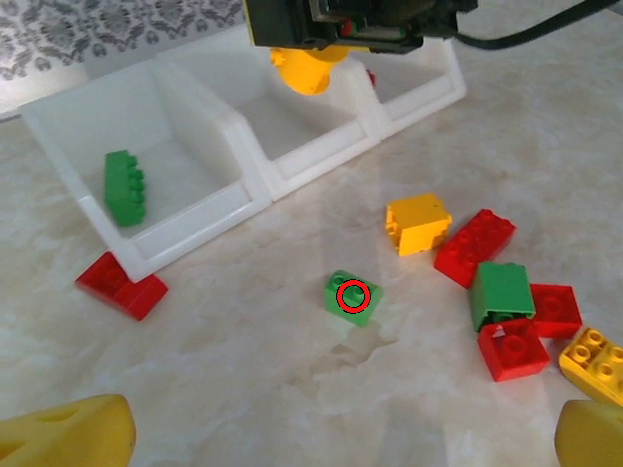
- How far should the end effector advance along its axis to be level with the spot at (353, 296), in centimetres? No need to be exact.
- ~18 centimeters
